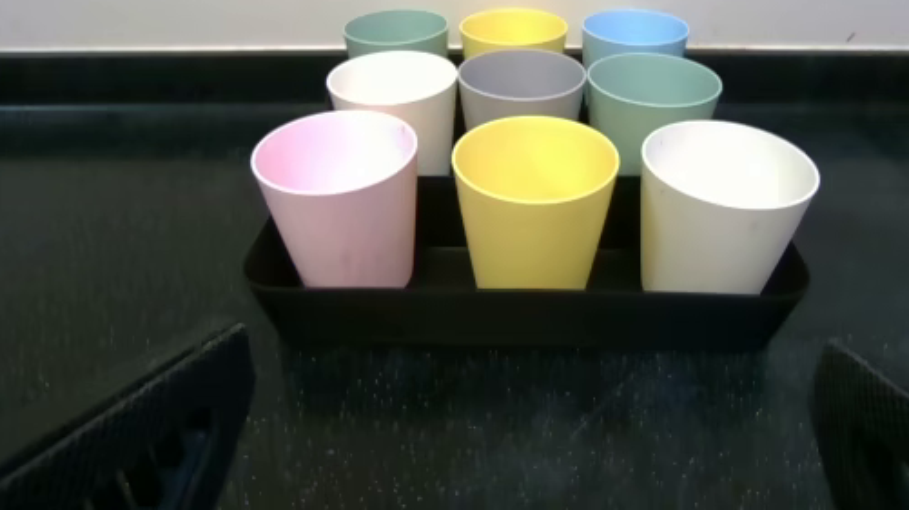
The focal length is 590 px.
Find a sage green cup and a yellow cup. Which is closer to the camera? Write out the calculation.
Sage green cup: at (668, 86), depth ≈ 38.3 cm
Yellow cup: at (536, 164), depth ≈ 31.0 cm
Depths: 31.0 < 38.3
Closer to the camera: yellow cup
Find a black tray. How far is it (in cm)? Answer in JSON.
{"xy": [430, 313], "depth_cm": 27.6}
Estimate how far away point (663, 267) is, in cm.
28.2
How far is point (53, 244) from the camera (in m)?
0.36
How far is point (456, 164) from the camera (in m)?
0.27
